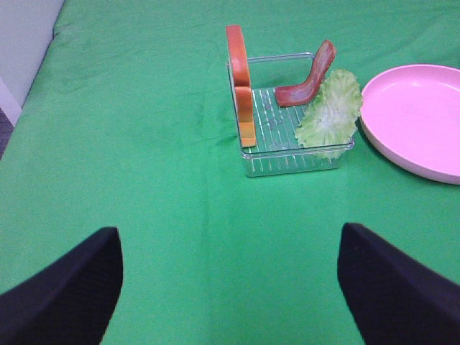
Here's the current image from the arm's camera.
If the image were rotated 180 degrees, which side would the lettuce be on, left or right?
Answer: left
If the lettuce were knocked straight sideways toward the farther of the photo's left and right edges, which edge would it head for, right or left?
Answer: left
